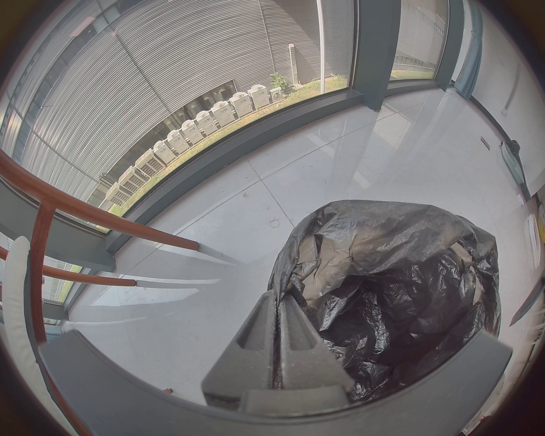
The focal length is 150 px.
<question>Who's closer to the camera, the surface at (347, 129) or the surface at (257, 259)?</question>
<answer>The surface at (257, 259).</answer>
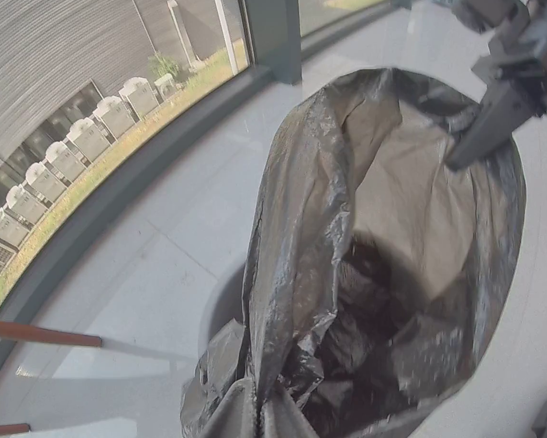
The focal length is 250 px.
<question>Who's closer to the camera, the surface at (207, 177) or the surface at (135, 389)?</question>
<answer>The surface at (135, 389).</answer>
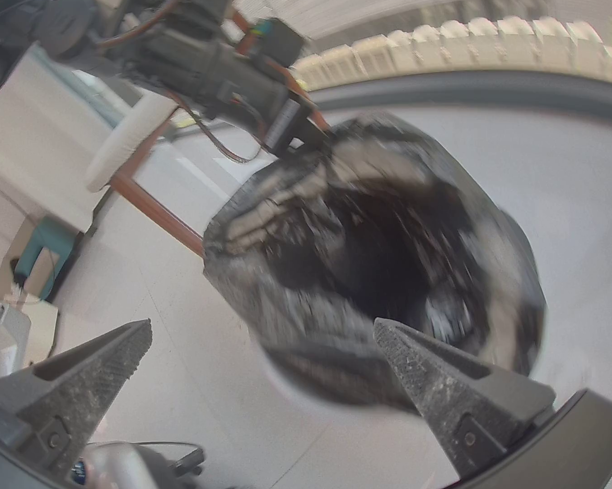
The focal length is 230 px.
<question>Who's closer to the camera, the surface at (71, 237) or the surface at (170, 345)?</question>
<answer>The surface at (170, 345).</answer>
